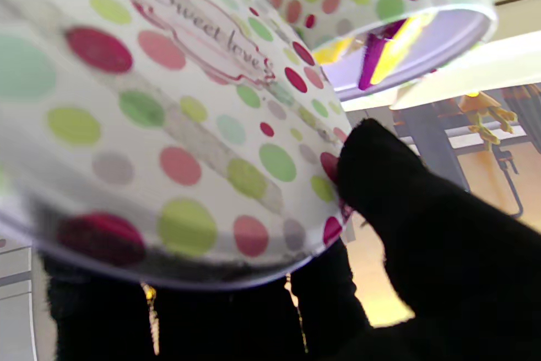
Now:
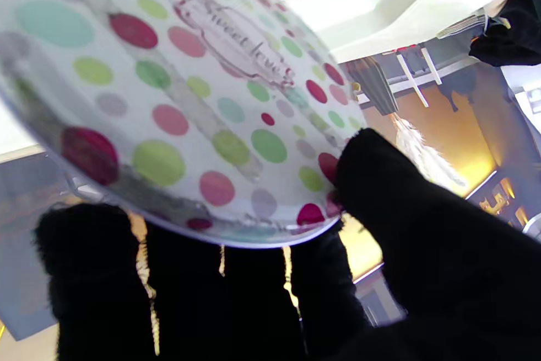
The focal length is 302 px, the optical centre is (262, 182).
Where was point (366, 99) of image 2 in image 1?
[521, 132]
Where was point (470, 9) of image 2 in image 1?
out of view
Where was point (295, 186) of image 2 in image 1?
moved
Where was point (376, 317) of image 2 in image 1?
out of view
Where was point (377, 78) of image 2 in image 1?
[538, 109]
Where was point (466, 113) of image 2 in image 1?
out of view
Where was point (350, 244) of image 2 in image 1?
hidden
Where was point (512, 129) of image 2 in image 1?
out of view
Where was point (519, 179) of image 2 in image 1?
out of view
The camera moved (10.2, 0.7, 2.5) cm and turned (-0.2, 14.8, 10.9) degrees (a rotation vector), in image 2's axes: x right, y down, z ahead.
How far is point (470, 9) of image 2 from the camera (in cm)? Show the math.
Match in image 1: out of view, so can't triangulate
Depth by eye ≈ 80.8 cm
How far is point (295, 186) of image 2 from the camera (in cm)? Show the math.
Match in image 1: it moved, so can't triangulate
Depth by eye ≈ 9.7 cm
